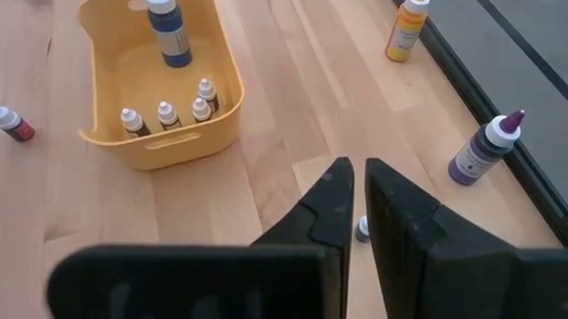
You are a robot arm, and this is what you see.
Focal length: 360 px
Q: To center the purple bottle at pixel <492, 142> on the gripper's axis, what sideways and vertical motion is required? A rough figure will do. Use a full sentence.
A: It's 147 millimetres to the right and 79 millimetres down in the gripper's frame.
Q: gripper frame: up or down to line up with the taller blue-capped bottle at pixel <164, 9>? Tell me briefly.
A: You'd move up.
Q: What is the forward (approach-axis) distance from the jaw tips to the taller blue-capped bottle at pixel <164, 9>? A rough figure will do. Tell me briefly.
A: I'd say 295 millimetres.
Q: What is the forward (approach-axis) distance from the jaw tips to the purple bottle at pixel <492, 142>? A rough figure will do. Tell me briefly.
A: I'd say 209 millimetres.
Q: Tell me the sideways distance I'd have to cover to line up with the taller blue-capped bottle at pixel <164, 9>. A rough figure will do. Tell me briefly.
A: I'd say 179 millimetres to the left.
